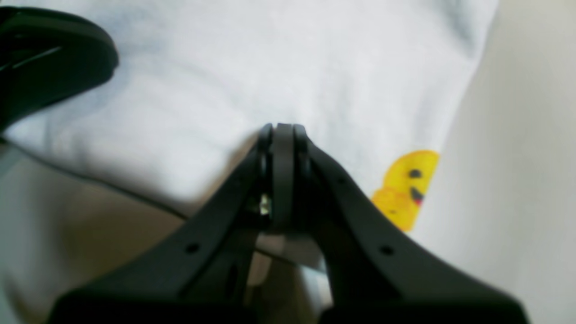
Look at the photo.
<question>depth from camera for the spot at <385, 114></question>
<answer>13.2 centimeters</answer>
<question>Along the viewing direction, how far away is the spot at <401, 160>?</question>
<answer>12.9 centimeters</answer>
<question>What's the depth of the spot at <411, 219> in this frame?</question>
<answer>12.2 centimeters</answer>
<question>Is the spot at <373, 37> farther from the camera than the spot at <9, 284>, or is it the other way around?</question>
<answer>the spot at <373, 37></answer>
<question>What's the depth to the spot at <8, 222>?</question>
<answer>10.4 centimeters</answer>
